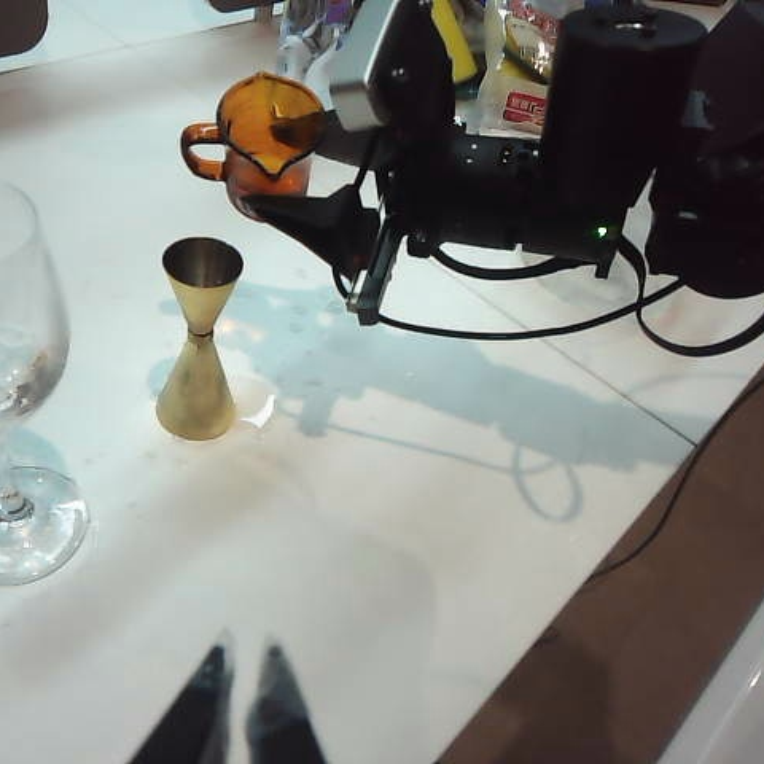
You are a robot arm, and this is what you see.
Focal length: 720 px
Along the gripper's forward direction, how far do the fingertips have left to the small amber measuring cup at pixel [261, 137]? I need it in centimeters.

Approx. 34.3 cm.

What vertical correction in the tool frame aligns the tool tip with the small amber measuring cup at pixel [261, 137]? I need it in centimeters.

0.6 cm up.

